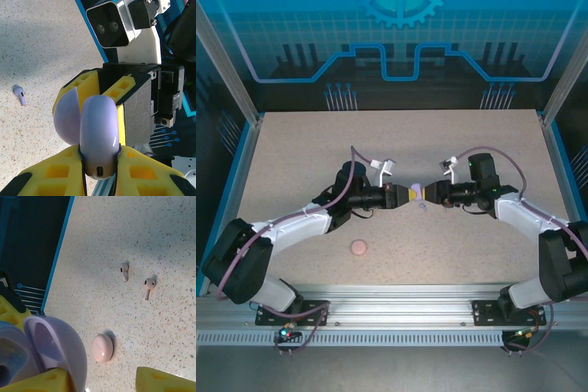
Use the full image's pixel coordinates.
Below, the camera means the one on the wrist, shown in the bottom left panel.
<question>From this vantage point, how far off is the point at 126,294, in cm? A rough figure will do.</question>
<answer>33 cm</answer>
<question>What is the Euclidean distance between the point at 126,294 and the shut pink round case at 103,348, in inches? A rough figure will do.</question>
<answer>4 in</answer>
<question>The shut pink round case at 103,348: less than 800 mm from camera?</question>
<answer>yes</answer>
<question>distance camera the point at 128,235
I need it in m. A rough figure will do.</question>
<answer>0.35 m</answer>
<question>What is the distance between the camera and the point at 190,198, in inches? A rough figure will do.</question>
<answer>10 in</answer>
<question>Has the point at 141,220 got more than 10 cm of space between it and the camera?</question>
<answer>yes</answer>
